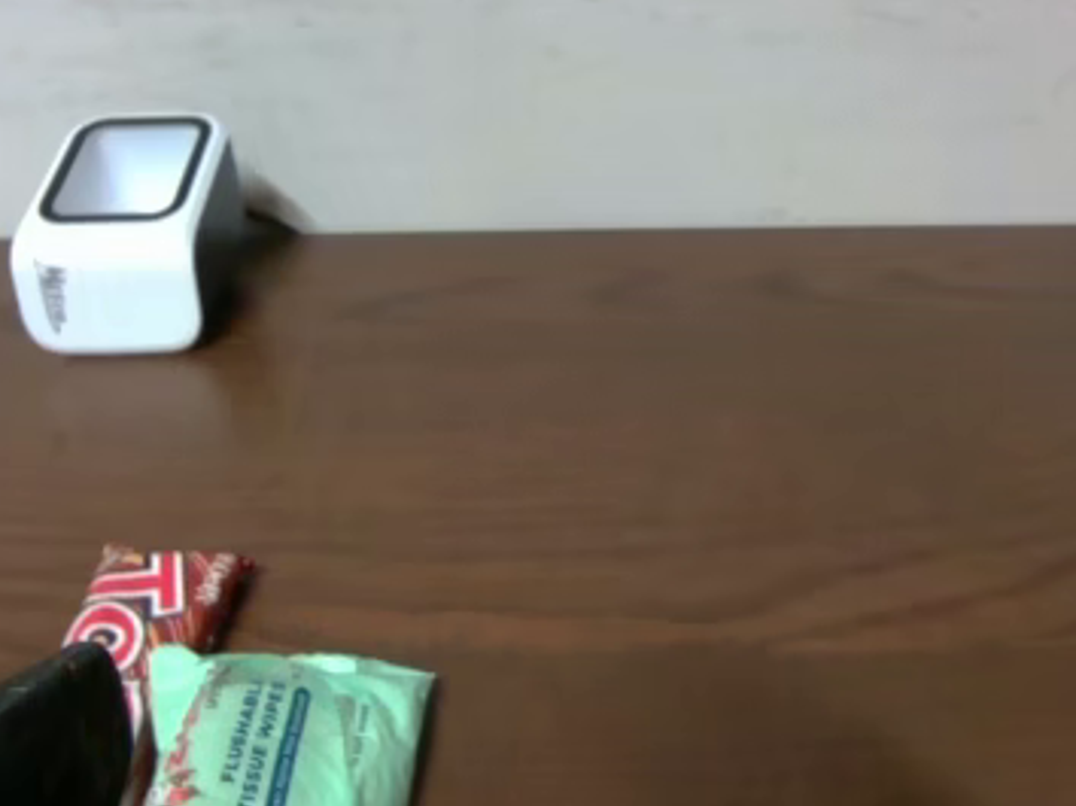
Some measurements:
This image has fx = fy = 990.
Counting pixel columns from the left edge, does the tissue pack come after the middle column?
Answer: no
Should the operator aim the camera further right or left to push the scanner out of the frame sooner?
Answer: right
Suppose a depth-based mist overlay is applied to the picture. Which of the tissue pack or the scanner would be hidden less by the mist?
Answer: the tissue pack
A card covers exactly one half of the image, left or right. Which half must it be if the tissue pack is hidden?
Answer: left
Scanning upward from the bottom edge of the image, which of the scanner or the tissue pack do you hit first?
Answer: the tissue pack
